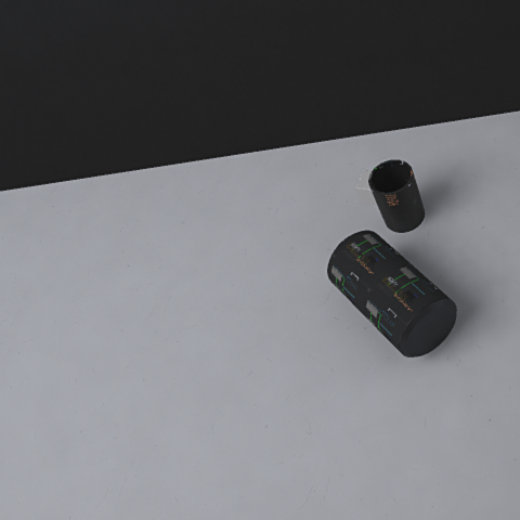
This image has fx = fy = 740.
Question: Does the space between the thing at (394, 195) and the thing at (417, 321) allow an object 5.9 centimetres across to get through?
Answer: no

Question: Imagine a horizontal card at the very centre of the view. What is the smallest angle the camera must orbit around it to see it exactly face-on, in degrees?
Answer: 42

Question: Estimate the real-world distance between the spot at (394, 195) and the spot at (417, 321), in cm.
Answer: 14.6

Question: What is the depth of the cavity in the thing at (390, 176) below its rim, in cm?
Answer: 6.0

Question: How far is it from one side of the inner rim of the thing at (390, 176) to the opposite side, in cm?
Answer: 4.0

